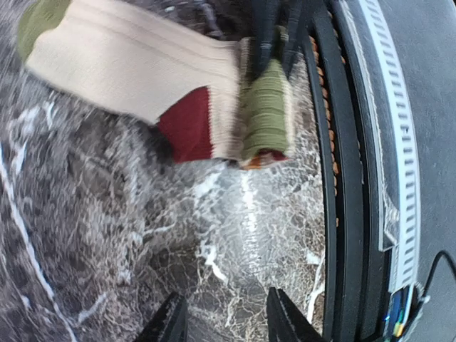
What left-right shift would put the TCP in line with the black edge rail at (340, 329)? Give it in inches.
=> 4.0 in right
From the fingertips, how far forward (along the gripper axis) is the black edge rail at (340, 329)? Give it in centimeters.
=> 3.4 cm
